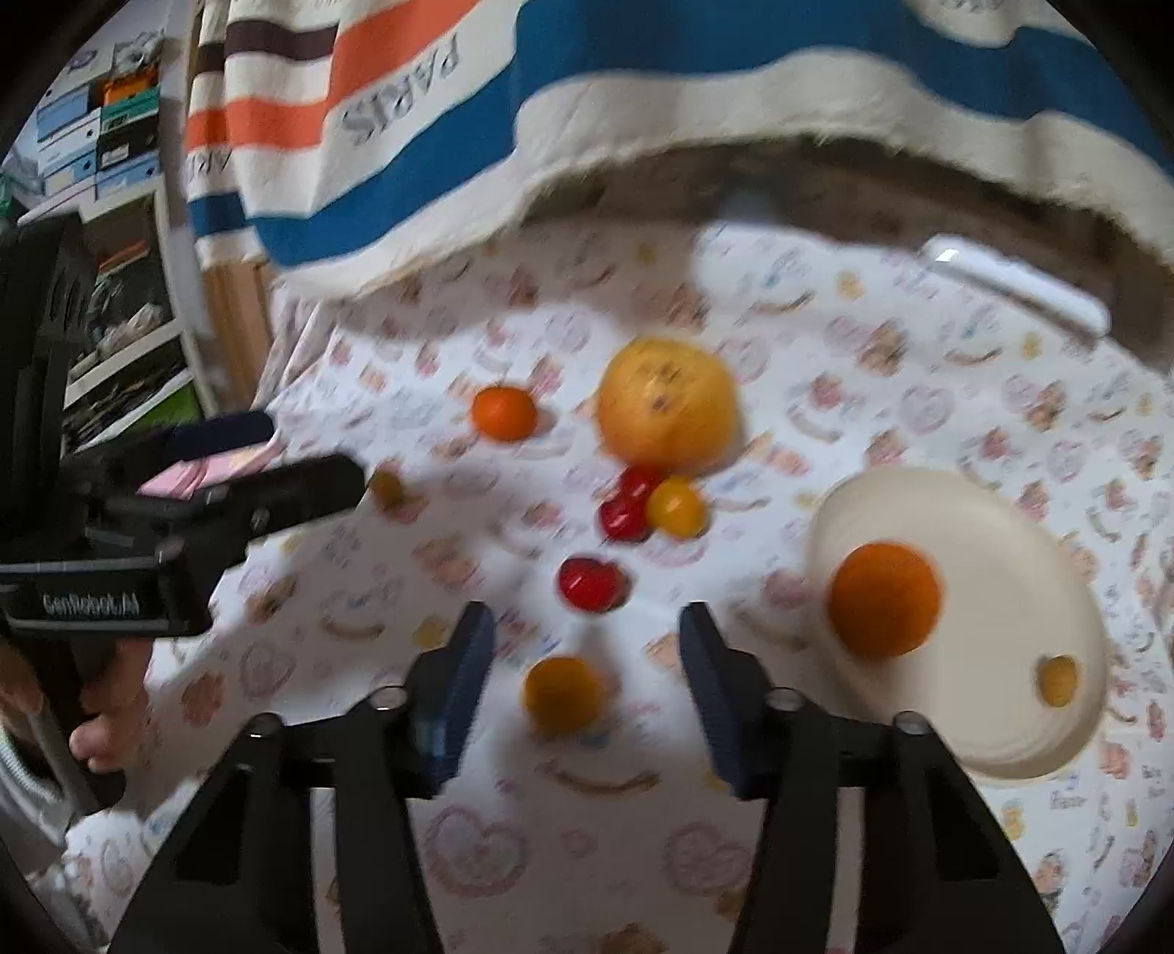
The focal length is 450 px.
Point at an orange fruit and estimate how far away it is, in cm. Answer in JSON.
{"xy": [666, 402], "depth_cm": 22.9}
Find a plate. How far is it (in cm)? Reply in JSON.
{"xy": [952, 514], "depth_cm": 20.4}
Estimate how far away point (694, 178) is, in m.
0.242
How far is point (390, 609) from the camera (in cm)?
19.6
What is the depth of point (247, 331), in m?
1.041
